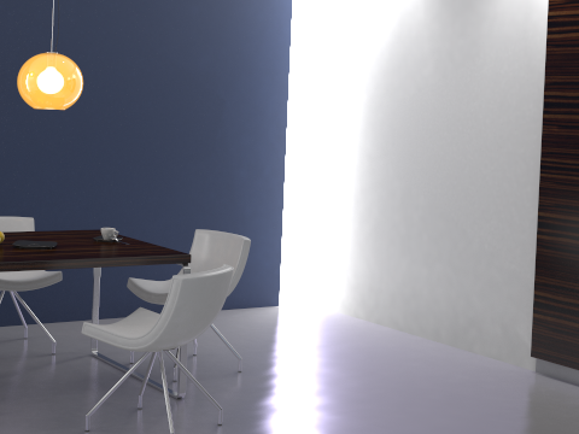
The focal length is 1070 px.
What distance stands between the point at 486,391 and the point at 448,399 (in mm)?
349

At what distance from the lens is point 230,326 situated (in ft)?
25.6

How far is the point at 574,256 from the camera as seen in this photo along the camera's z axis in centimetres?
658

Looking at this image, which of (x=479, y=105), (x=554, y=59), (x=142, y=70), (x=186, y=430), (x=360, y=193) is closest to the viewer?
(x=186, y=430)

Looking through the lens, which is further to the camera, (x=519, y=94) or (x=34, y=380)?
(x=519, y=94)

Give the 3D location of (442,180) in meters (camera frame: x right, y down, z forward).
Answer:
(1.06, -0.26, 7.57)

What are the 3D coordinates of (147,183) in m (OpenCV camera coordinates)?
(-1.05, -0.25, 7.88)

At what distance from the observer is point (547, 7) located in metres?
6.76

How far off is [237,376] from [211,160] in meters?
2.29

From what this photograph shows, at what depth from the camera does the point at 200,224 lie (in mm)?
8191

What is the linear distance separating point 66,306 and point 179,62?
1978 mm

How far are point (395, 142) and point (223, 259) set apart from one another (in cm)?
199

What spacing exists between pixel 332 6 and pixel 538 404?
3.76 m

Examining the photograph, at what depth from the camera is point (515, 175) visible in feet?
23.0

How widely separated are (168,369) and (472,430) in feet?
6.14

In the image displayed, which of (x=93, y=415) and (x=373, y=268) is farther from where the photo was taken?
(x=373, y=268)

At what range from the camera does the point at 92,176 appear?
7.61 meters

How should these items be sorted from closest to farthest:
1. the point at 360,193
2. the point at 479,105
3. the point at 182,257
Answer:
the point at 182,257
the point at 479,105
the point at 360,193

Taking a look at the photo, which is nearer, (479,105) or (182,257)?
(182,257)

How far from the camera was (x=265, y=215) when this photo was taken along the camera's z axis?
8529 mm

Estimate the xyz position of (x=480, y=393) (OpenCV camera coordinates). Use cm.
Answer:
(109, 101, 631)

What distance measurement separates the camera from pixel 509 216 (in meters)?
7.07

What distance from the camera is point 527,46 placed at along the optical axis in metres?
6.89
